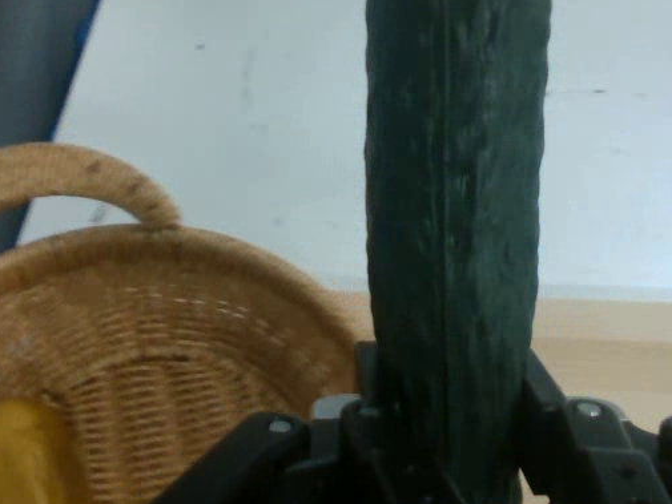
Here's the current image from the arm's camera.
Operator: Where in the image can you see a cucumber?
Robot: (454, 189)
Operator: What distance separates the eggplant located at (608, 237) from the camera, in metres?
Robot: I can't spot any eggplant.
